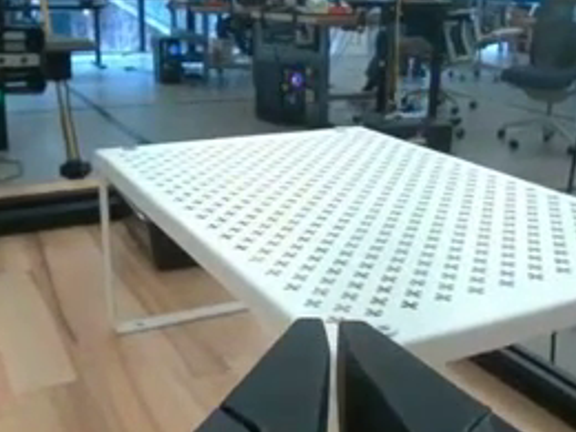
Which one is closer to the lens, the spot at (120, 67) or the spot at (388, 293), in this image?
spot at (388, 293)

Which one is closer to the lens, the spot at (459, 204) or the spot at (331, 14), in this image?
spot at (459, 204)

Which one is closer to the lens, the spot at (43, 353) or the spot at (348, 54), in this image?
spot at (43, 353)

Depth estimate for the spot at (362, 114), please. In metres, please. Number only.
4.49

What's the as-the-crow-flies distance from the spot at (362, 114) to the spot at (331, 14) in metres? Number only.
0.67

